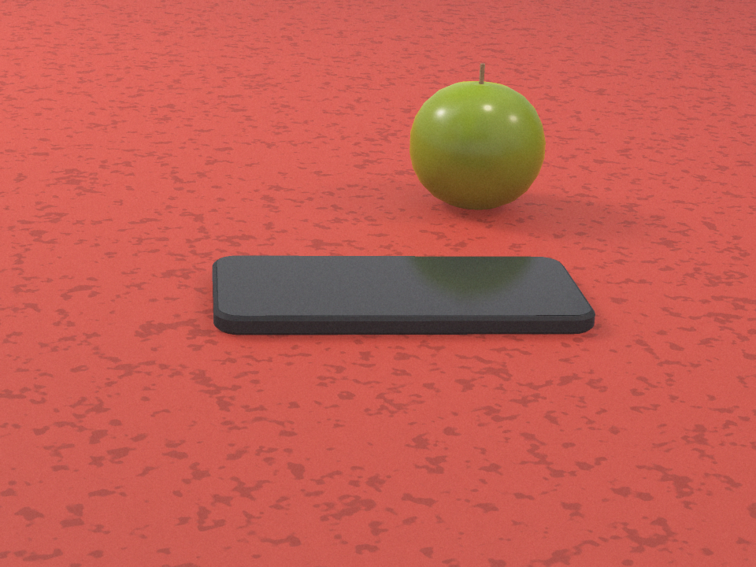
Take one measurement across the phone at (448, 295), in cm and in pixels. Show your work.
True size ≈ 15.6 cm
Endpoints: (213, 295), (583, 295)
Size in the image = 583 - 213 = 370 px
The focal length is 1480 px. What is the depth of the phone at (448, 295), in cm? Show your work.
Depth = focal length * true size / size in the image = 1480 * 15.6 / 370 = 62.4 cm
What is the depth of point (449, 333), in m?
0.602
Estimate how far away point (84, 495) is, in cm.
46.5
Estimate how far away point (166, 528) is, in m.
0.448
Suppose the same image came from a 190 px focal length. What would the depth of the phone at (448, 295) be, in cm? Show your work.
Depth = focal length * true size / size in the image = 190 * 15.6 / 370 = 8.0 cm
